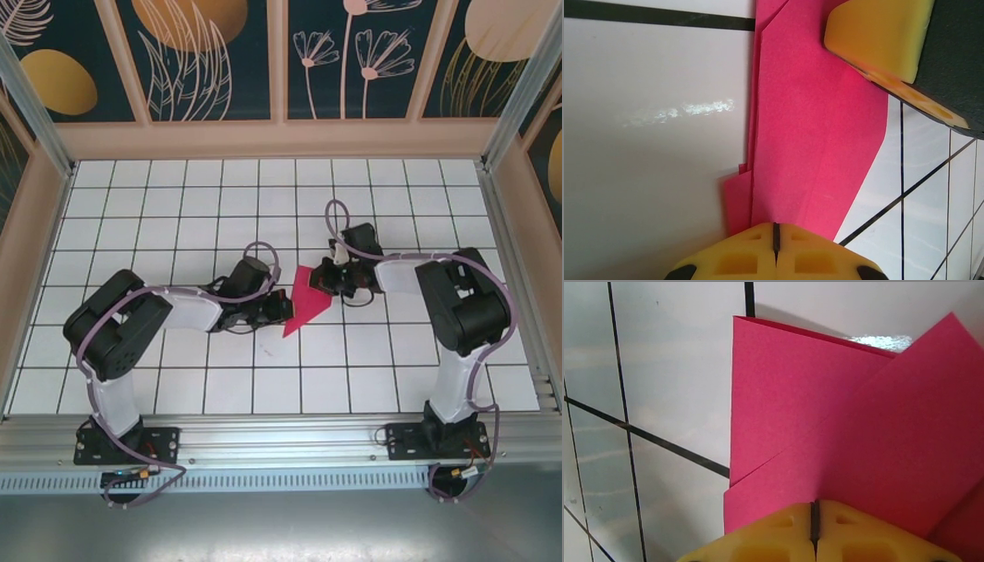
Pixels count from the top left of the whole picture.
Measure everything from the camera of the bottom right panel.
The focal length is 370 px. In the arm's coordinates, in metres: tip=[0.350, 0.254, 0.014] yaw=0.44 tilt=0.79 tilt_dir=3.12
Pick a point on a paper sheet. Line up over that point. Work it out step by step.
Paper sheet: at (791, 403)
Where the gripper would land: (823, 518)
Error right in the picture: about -0.006 m
Error up in the picture: about 0.030 m
Picture right, in the arm's axes = (cos(yaw), sin(yaw)) = (cos(0.44), sin(0.44)) = (0.905, 0.426)
Picture up, in the arm's axes = (-sin(yaw), cos(yaw)) = (-0.426, 0.905)
Move = error right * picture right + error up * picture up = -0.006 * (0.905, 0.426) + 0.030 * (-0.426, 0.905) = (-0.018, 0.025) m
Target = tip + move = (0.350, 0.254) + (-0.018, 0.025) = (0.332, 0.279) m
Distance to move = sqrt((-0.018)^2 + 0.025^2) = 0.031 m
Lined up to begin with (within 0.02 m)? 0.031 >= 0.02, so no
